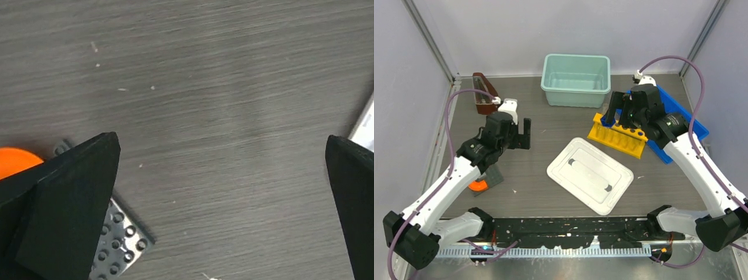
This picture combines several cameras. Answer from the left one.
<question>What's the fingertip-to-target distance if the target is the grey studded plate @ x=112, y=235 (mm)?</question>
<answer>About 221 millimeters</answer>
